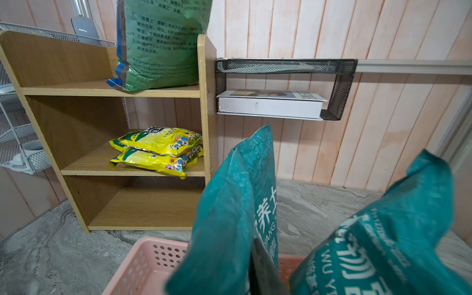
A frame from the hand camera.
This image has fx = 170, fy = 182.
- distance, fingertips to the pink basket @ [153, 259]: 12.2 in.
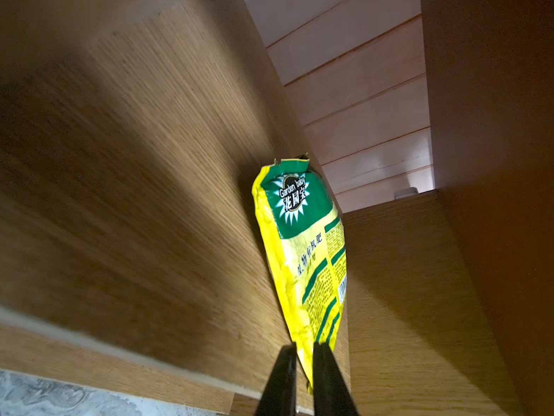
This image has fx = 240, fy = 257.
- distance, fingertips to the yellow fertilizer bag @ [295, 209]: 2.9 in.
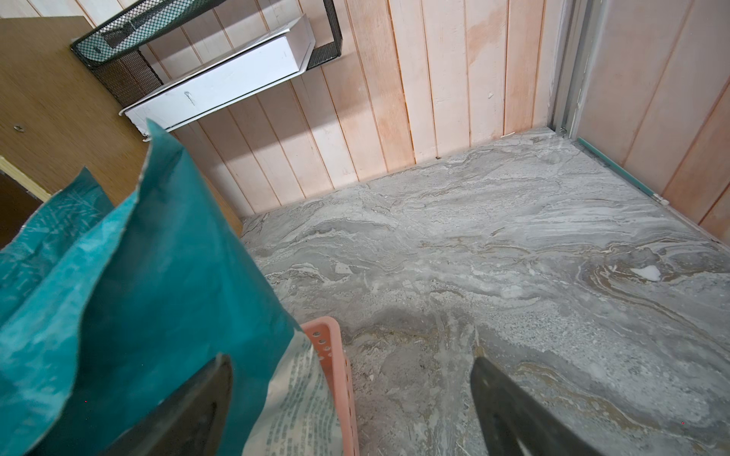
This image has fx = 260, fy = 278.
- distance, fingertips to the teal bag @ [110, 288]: 3.2 in.
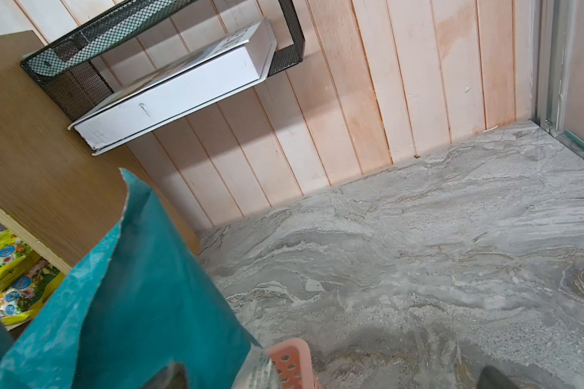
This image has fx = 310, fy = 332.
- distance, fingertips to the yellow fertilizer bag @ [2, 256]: 15.9 in.
